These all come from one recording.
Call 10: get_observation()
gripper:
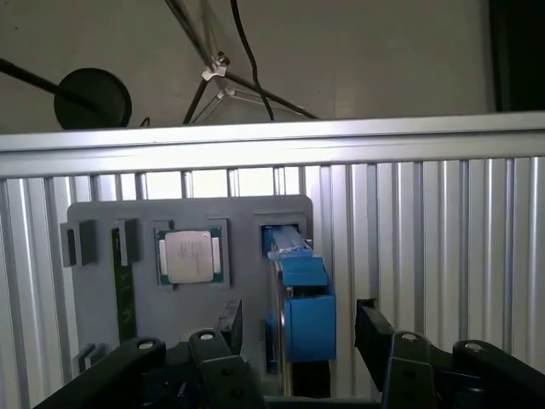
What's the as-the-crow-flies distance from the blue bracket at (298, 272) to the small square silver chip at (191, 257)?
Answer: Around 6.0 inches.
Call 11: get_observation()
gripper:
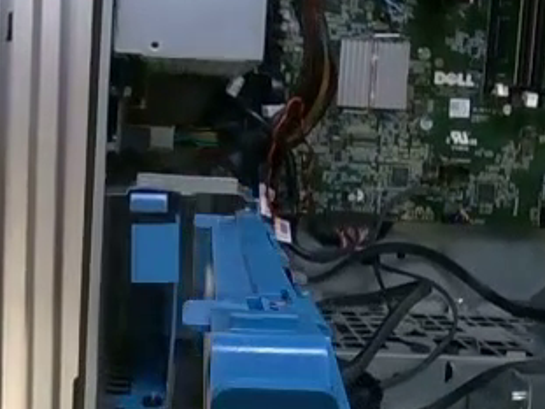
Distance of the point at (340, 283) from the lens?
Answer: Around 18.4 inches.
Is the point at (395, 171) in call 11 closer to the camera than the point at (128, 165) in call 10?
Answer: No.
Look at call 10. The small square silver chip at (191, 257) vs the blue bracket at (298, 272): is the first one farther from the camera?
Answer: Yes.
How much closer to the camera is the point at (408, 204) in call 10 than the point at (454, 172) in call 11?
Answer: 6.5 inches.
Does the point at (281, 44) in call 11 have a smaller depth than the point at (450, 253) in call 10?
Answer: No.
